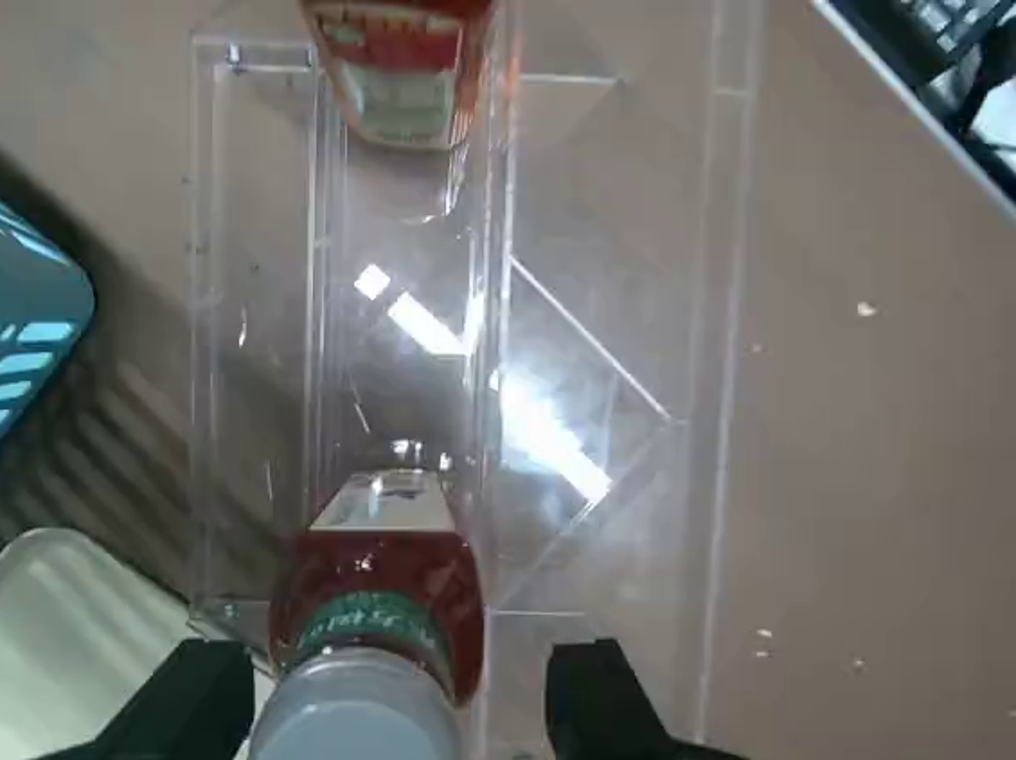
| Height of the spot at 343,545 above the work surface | 20 cm. |
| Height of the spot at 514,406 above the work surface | 0 cm. |
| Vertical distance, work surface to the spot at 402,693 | 27 cm. |
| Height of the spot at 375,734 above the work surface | 28 cm. |
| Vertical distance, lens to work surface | 40 cm. |
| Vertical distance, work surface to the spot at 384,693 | 27 cm. |
